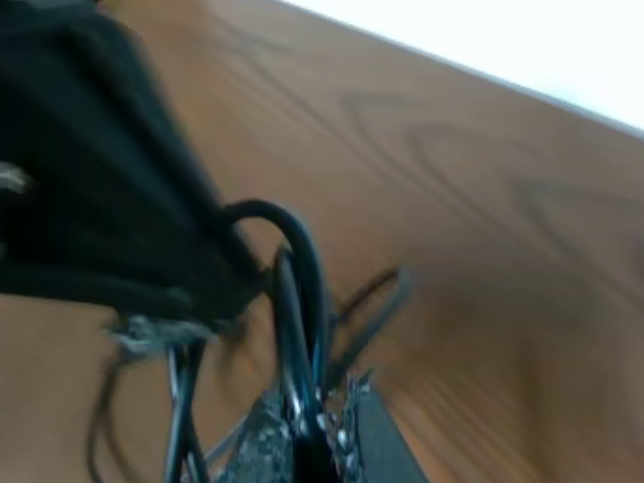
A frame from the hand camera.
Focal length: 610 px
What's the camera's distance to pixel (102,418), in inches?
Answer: roughly 14.5 in
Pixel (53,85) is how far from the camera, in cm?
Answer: roughly 12.9 cm
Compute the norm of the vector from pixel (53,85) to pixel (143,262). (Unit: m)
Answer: roughly 0.044 m
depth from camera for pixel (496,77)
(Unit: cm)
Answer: roughly 54.3 cm
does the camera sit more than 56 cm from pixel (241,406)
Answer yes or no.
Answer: no
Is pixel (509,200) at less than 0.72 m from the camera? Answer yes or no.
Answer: yes
